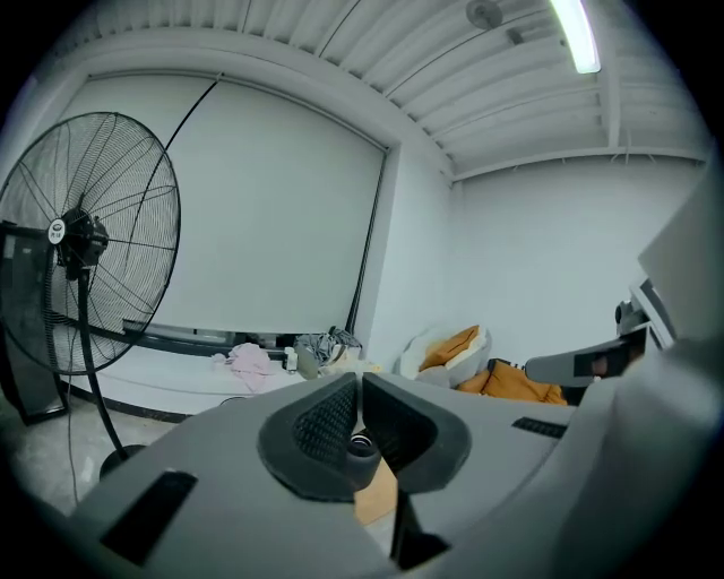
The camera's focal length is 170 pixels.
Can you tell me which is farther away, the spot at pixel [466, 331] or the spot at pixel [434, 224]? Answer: The spot at pixel [434, 224]
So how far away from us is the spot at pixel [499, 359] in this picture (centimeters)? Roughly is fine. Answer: 119 cm
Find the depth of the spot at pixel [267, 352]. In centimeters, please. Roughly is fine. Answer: 110 cm
